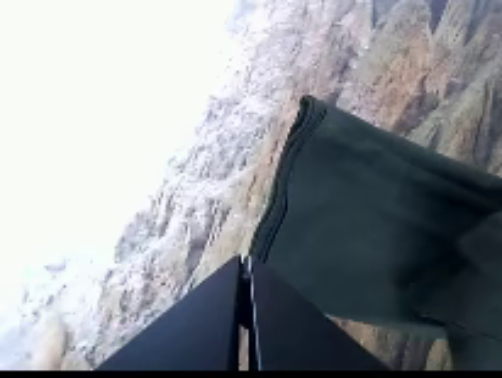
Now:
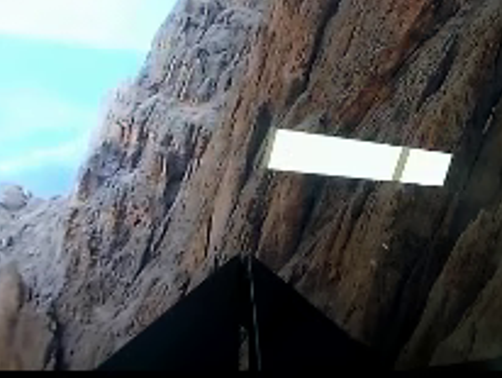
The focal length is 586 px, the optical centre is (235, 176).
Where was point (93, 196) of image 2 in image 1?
[126, 260]
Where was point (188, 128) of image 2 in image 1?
[208, 202]
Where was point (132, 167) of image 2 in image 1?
[160, 234]
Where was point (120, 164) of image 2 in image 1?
[150, 232]
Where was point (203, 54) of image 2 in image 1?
[221, 140]
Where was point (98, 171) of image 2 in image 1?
[131, 238]
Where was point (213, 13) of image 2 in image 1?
[230, 107]
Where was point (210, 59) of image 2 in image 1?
[228, 144]
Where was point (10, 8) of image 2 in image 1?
[69, 102]
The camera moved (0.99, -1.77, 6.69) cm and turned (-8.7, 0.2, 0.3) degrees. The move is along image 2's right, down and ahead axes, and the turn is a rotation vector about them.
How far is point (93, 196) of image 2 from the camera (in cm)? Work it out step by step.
Match in image 1: (126, 260)
Lens distortion: small
Corrected for the turn = (126, 260) rotated by (8.7, -0.2, -0.3) degrees = (125, 171)
Parallax in x = 125 - 93 = 32 px
Pixels from centre = 125 - 235 = -110 px
Depth = (focal length × move right - pixels from centre × move ahead) / parallax = (586 × 0.99 - (-110) × 6.69) / 32 = (580.14 - (-735.9)) / 32 = 1316.04 / 32 = 41.1 cm
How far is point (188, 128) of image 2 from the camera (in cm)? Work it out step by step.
Match in image 1: (208, 202)
Lens distortion: small
Corrected for the turn = (208, 202) rotated by (8.7, -0.2, -0.3) degrees = (206, 113)
Parallax in x = 206 - 188 = 18 px
Pixels from centre = 206 - 235 = -29 px
Depth = (focal length × move right - pixels from centre × move ahead) / parallax = (586 × 0.99 - (-29) × 6.69) / 18 = (580.14 - (-194.01)) / 18 = 774.15 / 18 = 43.0 cm
